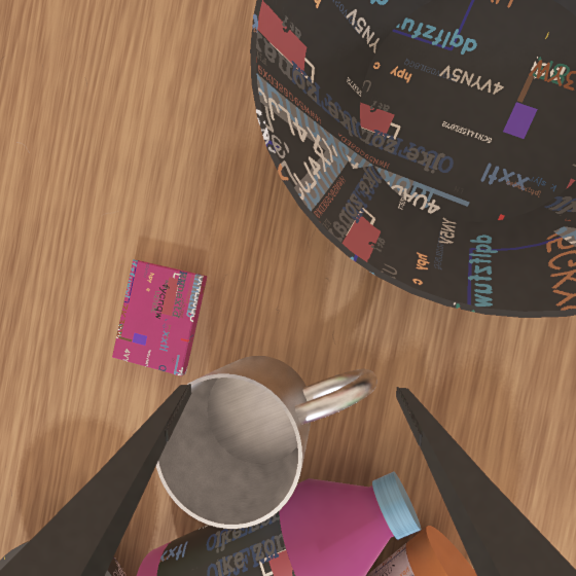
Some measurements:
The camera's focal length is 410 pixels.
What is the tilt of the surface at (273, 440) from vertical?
90 degrees

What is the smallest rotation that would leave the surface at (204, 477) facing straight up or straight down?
88 degrees

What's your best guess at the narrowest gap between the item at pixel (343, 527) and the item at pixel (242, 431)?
1cm

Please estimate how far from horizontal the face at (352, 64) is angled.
53 degrees

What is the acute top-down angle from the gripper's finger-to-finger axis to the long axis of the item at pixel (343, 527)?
28 degrees

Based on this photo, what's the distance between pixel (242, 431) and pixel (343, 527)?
8cm

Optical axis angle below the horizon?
81 degrees

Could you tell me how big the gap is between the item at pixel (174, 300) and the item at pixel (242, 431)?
2cm

